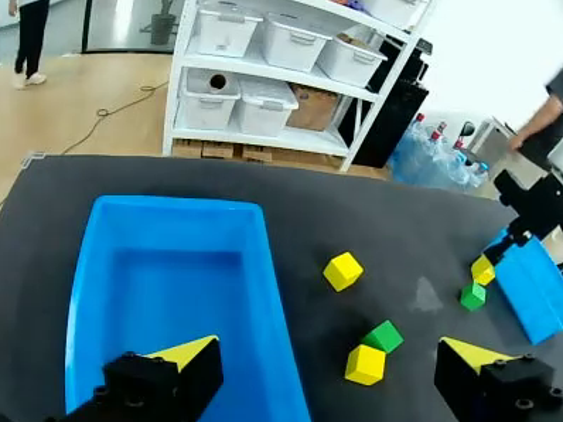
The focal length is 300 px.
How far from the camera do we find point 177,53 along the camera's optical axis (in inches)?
46.47

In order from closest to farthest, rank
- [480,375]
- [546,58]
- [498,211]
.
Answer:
[480,375] → [498,211] → [546,58]

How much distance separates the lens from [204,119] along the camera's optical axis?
1463mm

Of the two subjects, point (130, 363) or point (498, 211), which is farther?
point (498, 211)

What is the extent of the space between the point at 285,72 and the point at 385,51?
75.8 centimetres

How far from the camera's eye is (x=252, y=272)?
291mm

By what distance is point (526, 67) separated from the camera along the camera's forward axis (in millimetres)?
1931

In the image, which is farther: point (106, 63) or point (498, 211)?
point (106, 63)

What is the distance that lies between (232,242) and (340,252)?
14.7 cm

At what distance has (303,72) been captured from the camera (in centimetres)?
138.5

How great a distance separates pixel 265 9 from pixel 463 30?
1.557 meters

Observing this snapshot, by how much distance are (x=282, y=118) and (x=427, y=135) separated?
1075 millimetres

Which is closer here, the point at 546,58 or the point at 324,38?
the point at 324,38

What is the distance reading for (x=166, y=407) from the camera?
66 millimetres

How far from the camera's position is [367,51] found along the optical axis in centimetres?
133.2

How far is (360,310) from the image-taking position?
1.078ft

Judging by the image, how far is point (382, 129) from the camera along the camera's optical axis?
1.830 m

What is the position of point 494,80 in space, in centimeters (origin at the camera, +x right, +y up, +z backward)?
(190.1, 128.3, -205.1)

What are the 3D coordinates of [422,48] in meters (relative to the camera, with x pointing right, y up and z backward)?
(0.857, 1.076, -1.566)

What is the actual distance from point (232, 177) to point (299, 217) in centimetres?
11.4

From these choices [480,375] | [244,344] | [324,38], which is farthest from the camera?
[324,38]

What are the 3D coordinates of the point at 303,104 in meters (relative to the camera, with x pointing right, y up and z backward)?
(0.112, 0.616, -1.641)

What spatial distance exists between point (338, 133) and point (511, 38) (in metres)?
1.944
